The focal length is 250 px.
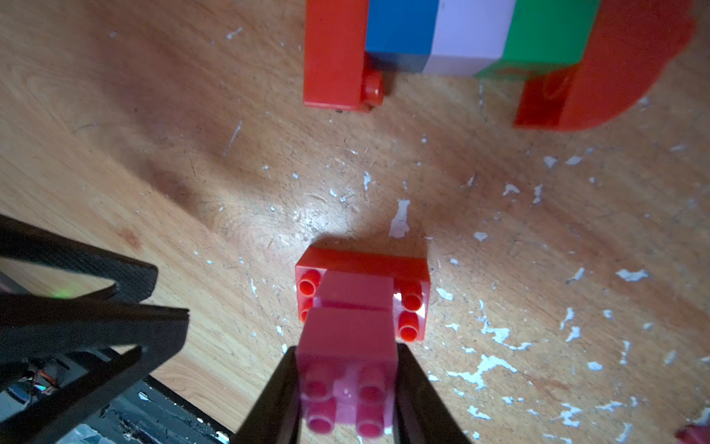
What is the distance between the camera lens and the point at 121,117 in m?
0.139

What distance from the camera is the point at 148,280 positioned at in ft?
0.405

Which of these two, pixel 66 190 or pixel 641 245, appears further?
pixel 66 190

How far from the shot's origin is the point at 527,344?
13.2cm

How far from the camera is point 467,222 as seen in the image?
118 mm

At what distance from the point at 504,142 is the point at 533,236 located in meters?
0.044

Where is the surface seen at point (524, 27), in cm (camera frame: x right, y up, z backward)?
(4.7, 4.7, -6.6)

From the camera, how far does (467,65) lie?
8.2 centimetres

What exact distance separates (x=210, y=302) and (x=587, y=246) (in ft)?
0.703

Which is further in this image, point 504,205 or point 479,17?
point 504,205

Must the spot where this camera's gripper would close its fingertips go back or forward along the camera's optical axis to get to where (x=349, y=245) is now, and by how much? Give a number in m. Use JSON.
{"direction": "forward", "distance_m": 0.039}

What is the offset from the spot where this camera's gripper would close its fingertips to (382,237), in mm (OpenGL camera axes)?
(18, 40, -34)

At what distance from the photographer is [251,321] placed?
0.551 ft

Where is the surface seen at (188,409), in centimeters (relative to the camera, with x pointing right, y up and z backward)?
(-14.3, -16.2, -22.3)

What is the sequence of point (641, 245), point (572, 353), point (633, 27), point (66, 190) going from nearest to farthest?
point (633, 27) → point (641, 245) → point (572, 353) → point (66, 190)

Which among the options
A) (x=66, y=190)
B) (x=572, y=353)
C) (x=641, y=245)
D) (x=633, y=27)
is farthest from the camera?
(x=66, y=190)

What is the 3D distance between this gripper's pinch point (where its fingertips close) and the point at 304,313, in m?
0.036

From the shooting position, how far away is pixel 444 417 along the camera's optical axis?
0.061 meters

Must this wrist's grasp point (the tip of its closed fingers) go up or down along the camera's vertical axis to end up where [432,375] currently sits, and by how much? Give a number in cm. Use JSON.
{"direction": "down", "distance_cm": 3.9}

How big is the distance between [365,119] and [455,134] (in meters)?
0.040

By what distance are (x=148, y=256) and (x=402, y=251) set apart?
6.63 inches

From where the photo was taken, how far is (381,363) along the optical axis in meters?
0.073

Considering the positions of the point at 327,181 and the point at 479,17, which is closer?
the point at 479,17

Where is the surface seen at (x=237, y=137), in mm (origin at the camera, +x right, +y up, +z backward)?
(-57, 38, -128)

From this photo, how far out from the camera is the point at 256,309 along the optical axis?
0.164 metres

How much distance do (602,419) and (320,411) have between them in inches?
6.63

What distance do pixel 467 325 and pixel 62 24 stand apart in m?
0.260
